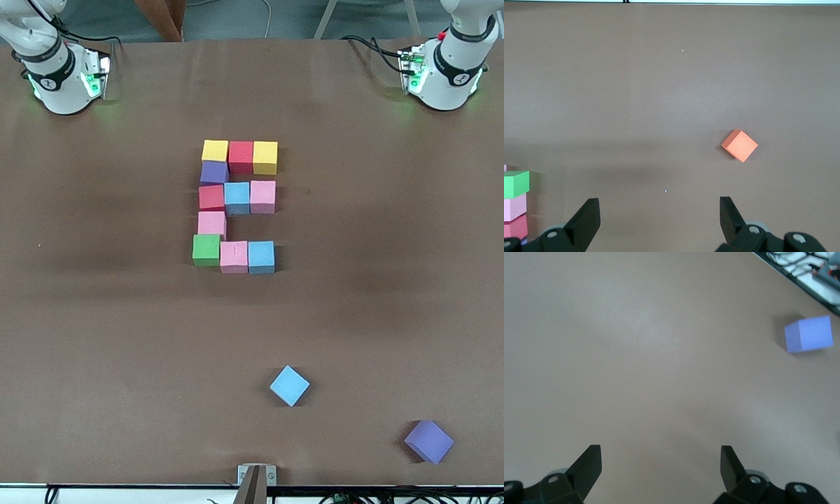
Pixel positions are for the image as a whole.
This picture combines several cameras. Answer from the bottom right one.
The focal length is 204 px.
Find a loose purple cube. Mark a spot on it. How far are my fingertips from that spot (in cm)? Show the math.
Where the fingertips would meet: pixel (660, 457), depth ≈ 16.4 cm
Loose purple cube: pixel (809, 334), depth ≈ 40.2 cm
Ahead = object depth - fingertip depth = 40.2 - 16.4 = 23.8 cm
Right of the fingertips ≈ 28.1 cm
Down from the fingertips ≈ -15.4 cm
Total distance = sqrt(ahead^2 + right^2 + down^2) = sqrt(23.8^2 + 28.1^2 + (-15.4)^2) = 39.9 cm
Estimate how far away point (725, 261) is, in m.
0.47
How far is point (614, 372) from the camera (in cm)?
49.2
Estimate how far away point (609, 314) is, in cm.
48.7
